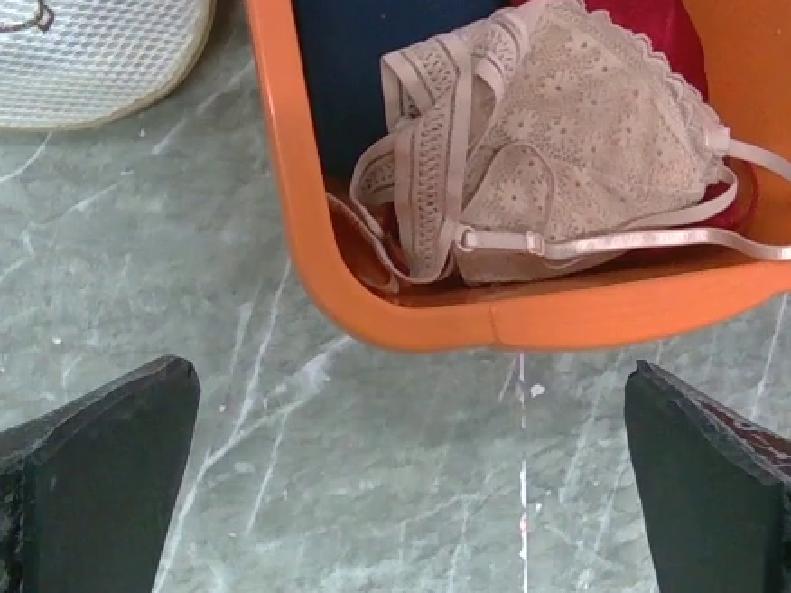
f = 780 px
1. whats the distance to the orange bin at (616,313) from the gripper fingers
7.4 in from the fingertips.
